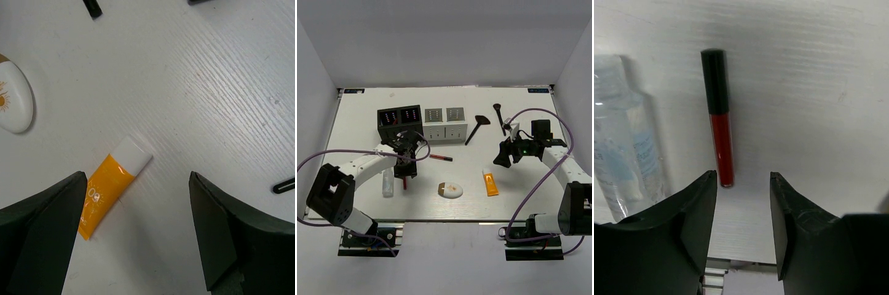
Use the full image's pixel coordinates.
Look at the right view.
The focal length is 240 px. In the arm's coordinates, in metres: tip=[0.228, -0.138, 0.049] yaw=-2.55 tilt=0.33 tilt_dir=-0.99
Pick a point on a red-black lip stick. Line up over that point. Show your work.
Red-black lip stick: at (720, 117)
Going straight down, the gripper lands at: (744, 145)
Error right in the image ≈ -0.014 m
Error up in the image ≈ 0.029 m
Image right, in the arm's axes = (cos(yaw), sin(yaw)) = (cos(-2.55), sin(-2.55)) = (-0.830, -0.558)
Image up, in the arm's axes = (-sin(yaw), cos(yaw)) = (0.558, -0.830)
Move = error right × image right + error up × image up = -0.014 × (-0.830, -0.558) + 0.029 × (0.558, -0.830) = (0.028, -0.016) m
Goal = tip + move = (0.228, -0.138) + (0.028, -0.016) = (0.256, -0.154) m
Distance to move = √(0.028² + (-0.016)²) = 0.032 m
Already lined up (within 0.02 m)? 0.032 ≥ 0.02, so no
